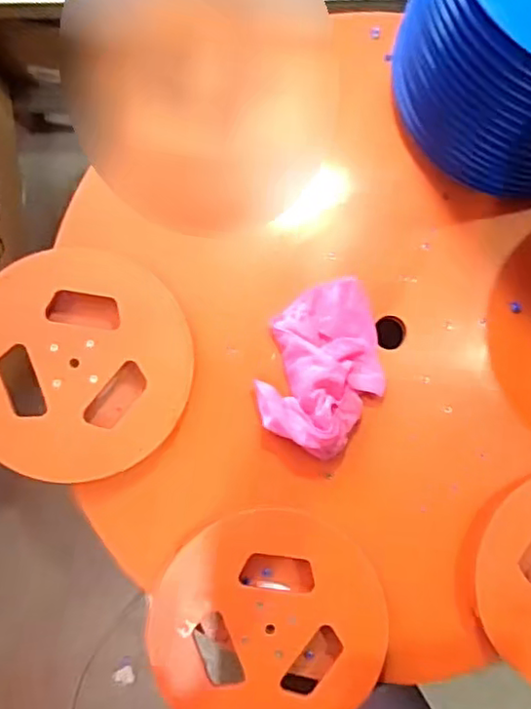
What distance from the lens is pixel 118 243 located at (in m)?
0.789

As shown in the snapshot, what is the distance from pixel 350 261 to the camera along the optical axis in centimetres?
80.5

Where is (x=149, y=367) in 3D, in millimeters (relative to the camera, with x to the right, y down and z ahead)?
(-135, 17, 766)

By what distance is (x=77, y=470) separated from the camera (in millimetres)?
735

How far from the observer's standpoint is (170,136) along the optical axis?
0.801m

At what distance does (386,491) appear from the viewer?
0.774 meters

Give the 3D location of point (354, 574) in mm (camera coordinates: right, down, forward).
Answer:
(107, 260, 718)

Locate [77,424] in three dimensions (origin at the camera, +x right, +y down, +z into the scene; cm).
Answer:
(-21.7, 8.4, 75.5)

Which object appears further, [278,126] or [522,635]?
[278,126]

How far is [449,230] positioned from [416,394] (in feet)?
0.716

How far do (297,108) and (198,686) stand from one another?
0.711 metres

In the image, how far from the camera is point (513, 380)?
30.16 inches

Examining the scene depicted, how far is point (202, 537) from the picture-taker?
73.2 centimetres

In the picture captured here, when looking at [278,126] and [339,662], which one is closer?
[339,662]

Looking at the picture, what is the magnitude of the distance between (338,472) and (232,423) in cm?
14.8

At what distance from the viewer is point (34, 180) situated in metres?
1.314

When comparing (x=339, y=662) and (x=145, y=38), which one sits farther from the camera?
(x=145, y=38)

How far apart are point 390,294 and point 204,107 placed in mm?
333

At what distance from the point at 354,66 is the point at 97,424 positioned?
560 millimetres

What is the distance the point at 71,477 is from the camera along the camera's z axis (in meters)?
0.733

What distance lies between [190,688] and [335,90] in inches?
29.52
